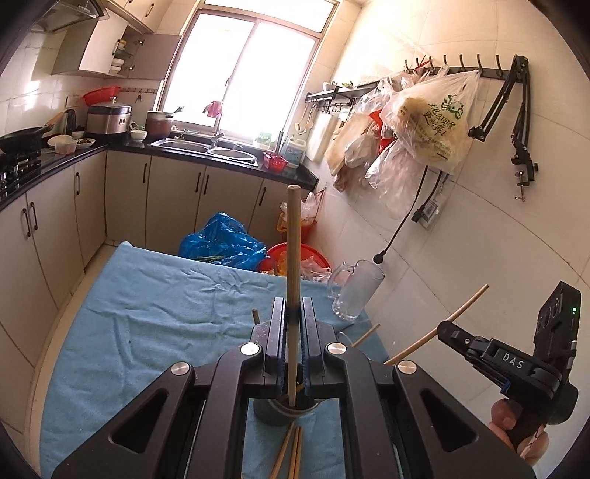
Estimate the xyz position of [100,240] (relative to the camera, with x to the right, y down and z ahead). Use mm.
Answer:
(-1400, -35, 1207)

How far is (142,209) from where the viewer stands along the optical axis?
1.261 m

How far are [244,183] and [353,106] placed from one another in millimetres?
813

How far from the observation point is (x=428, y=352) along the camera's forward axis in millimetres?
507

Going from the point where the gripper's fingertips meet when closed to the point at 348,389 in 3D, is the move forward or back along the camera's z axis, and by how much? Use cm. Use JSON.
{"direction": "back", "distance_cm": 7.5}

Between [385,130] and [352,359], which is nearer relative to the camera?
[352,359]

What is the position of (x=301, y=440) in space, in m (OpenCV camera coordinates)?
(0.013, 0.313, 0.263)

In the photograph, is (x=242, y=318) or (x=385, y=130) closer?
(x=242, y=318)

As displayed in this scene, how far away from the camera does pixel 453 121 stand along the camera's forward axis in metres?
0.399

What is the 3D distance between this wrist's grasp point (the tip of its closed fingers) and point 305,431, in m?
0.314

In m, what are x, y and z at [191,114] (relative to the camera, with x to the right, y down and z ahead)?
(-0.854, -1.099, 1.523)

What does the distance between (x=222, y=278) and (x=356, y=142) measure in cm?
77.4

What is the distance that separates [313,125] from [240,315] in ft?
5.239

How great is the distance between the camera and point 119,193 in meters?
1.154

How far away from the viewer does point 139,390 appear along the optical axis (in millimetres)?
235

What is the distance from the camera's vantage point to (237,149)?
1619mm

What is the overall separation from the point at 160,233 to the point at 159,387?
5.257 feet

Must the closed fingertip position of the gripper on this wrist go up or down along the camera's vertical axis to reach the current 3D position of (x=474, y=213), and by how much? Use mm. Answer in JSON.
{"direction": "up", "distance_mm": 119}

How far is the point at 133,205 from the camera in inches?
48.33

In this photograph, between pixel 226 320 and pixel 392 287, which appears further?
pixel 392 287

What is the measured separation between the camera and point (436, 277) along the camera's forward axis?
55.0 centimetres

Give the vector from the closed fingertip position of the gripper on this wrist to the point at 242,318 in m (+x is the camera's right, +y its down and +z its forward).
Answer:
(-0.109, 0.121, 0.325)

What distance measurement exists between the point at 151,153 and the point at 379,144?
49.52 inches

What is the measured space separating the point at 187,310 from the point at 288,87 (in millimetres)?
1886

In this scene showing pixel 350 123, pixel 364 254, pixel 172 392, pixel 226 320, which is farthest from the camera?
pixel 350 123

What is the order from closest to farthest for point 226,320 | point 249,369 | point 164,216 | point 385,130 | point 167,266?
1. point 249,369
2. point 226,320
3. point 167,266
4. point 385,130
5. point 164,216

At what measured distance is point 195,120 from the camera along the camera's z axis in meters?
1.563
